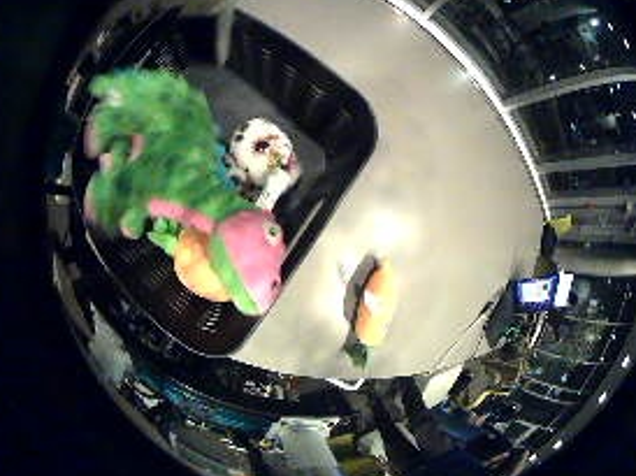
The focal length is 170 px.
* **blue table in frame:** no
* **lens-to-orange toy at (x=372, y=298) distance:** 24.8 centimeters
* **white toy position in the image:** (x=263, y=154)
* **the spot at pixel (x=344, y=231) depth from viewpoint:** 29.2 centimeters
* **the table at (x=442, y=177) range from camera:** 31.3 centimeters
